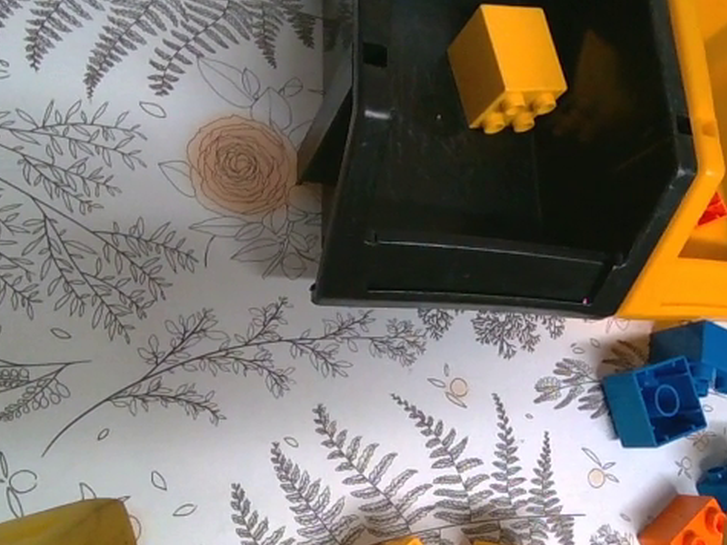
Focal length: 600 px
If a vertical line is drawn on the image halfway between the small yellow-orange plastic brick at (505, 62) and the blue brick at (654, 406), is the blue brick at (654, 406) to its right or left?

Right.

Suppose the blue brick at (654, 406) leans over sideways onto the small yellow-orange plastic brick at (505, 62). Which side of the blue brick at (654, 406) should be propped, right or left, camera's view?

Left.

